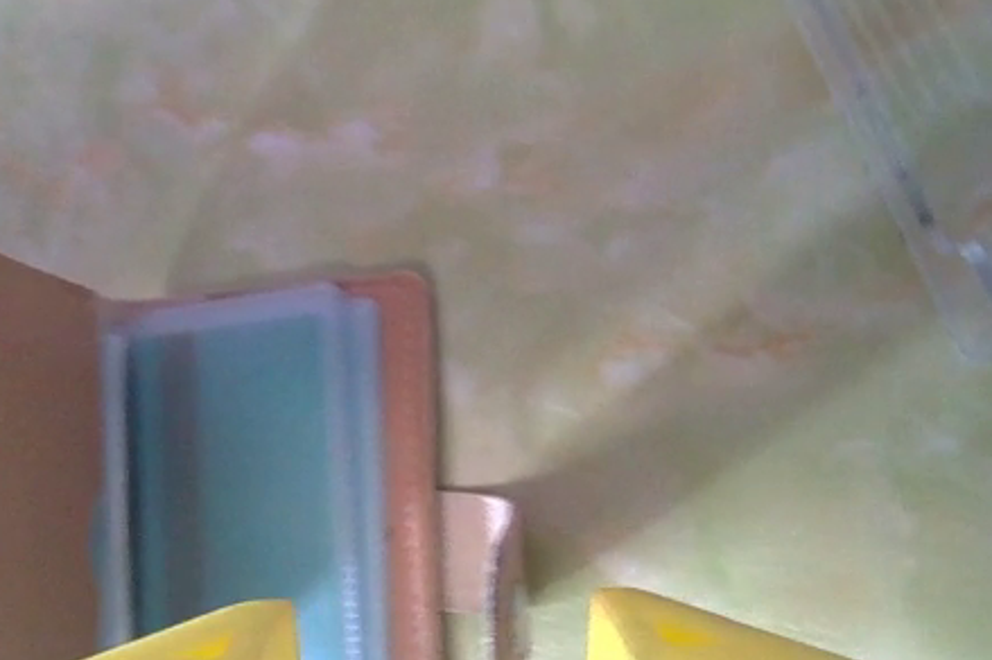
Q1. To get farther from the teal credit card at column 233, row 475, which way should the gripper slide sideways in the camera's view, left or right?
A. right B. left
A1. A

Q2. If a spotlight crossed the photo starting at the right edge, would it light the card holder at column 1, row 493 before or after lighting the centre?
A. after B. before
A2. A

